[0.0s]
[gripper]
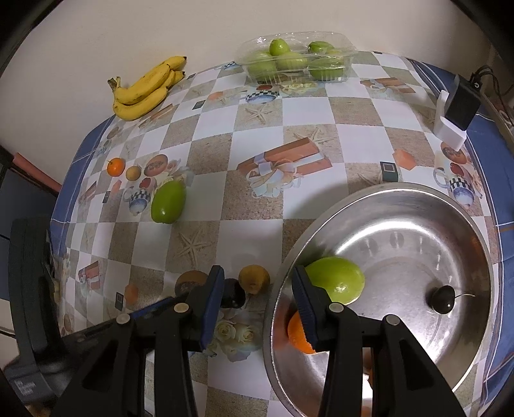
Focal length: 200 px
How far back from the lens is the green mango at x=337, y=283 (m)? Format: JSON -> {"value_m": 0.127}
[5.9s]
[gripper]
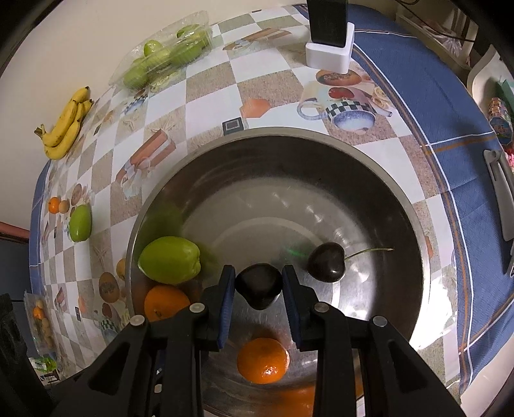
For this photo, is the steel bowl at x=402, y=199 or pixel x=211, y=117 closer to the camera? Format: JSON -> {"value": "steel bowl at x=402, y=199"}
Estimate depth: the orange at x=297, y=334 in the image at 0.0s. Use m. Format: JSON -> {"value_m": 0.124}
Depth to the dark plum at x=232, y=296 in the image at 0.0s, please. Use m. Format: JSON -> {"value_m": 0.158}
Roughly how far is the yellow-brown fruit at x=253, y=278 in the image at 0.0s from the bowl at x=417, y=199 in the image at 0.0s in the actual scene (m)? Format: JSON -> {"value_m": 0.164}
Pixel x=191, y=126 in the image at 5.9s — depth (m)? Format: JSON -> {"value_m": 0.190}
